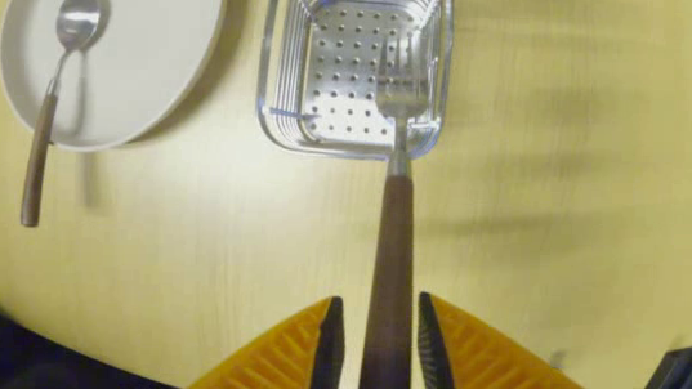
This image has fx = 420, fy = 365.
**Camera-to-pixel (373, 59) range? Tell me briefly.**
10 inches, roughly.

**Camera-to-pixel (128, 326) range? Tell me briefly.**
12 inches, roughly.

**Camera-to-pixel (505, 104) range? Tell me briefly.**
10 inches, roughly.

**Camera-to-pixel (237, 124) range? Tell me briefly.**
11 inches, roughly.

